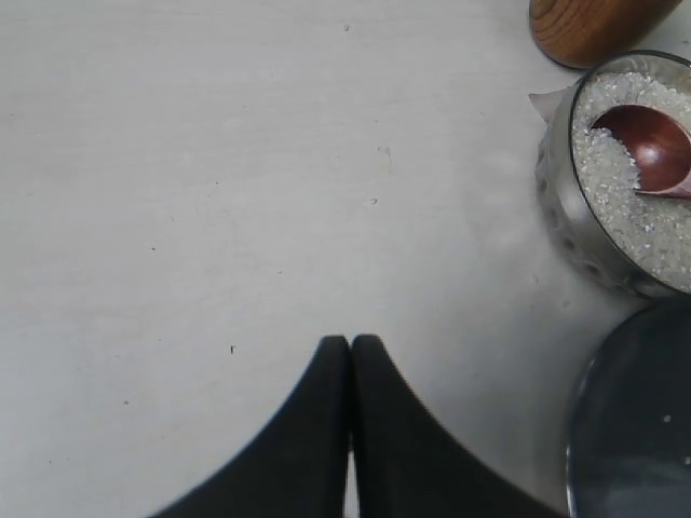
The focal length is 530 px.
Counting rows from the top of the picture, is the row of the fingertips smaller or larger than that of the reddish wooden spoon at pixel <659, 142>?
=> larger
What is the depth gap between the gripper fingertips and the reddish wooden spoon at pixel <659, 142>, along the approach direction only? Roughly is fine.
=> 8 in
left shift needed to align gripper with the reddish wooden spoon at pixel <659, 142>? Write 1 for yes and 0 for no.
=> 0
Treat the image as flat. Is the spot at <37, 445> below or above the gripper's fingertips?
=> below
